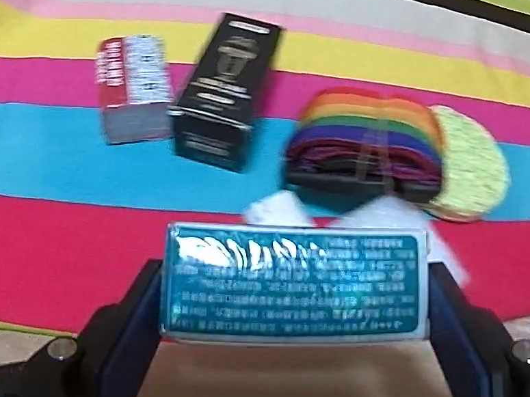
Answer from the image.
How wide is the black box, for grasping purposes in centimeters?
3.5 centimeters.

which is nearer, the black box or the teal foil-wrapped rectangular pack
The teal foil-wrapped rectangular pack.

